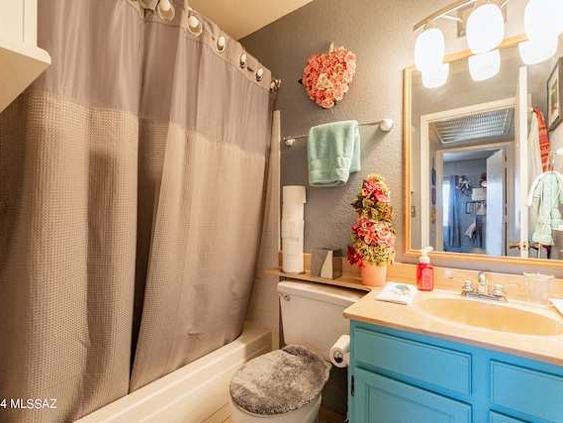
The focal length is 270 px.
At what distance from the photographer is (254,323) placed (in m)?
1.77

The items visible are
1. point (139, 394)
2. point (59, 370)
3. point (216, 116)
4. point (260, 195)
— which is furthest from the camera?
point (260, 195)

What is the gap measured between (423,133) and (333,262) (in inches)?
29.5

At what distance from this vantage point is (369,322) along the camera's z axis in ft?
2.79

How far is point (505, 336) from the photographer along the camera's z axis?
712 millimetres

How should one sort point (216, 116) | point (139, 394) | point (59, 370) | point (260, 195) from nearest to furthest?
point (59, 370), point (139, 394), point (216, 116), point (260, 195)

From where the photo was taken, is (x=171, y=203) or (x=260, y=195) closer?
(x=171, y=203)

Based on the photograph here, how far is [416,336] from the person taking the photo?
0.79 metres

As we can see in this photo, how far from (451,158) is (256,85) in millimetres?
1136

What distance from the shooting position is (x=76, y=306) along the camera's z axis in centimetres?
92

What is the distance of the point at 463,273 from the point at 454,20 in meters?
1.06

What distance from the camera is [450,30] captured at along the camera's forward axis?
1179mm

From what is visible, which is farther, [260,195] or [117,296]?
[260,195]

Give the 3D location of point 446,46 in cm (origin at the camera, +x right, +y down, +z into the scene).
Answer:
(75, -75, 119)

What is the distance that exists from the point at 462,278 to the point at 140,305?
1390mm

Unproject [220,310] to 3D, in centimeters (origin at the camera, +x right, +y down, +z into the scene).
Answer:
(-33, 53, 143)

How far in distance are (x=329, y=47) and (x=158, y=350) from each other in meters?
1.75

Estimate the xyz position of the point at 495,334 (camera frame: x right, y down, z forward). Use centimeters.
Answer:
(59, 34, 72)

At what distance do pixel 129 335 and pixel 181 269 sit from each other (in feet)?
1.01

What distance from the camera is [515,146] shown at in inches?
40.9

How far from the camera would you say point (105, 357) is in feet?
3.26

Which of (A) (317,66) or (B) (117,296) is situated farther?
(A) (317,66)

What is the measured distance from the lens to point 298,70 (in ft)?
5.38
